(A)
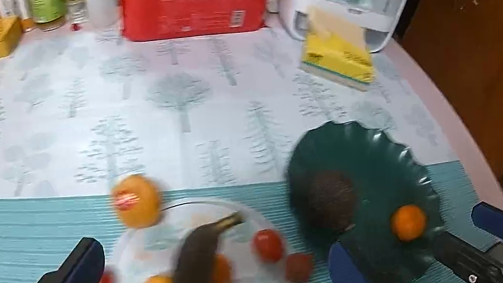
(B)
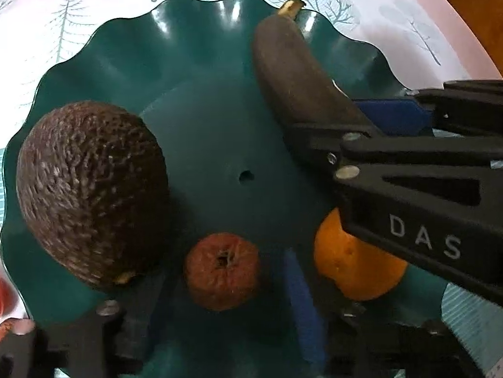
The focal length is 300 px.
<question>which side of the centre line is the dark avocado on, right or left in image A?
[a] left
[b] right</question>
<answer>b</answer>
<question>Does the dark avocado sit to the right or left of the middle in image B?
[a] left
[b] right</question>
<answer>a</answer>
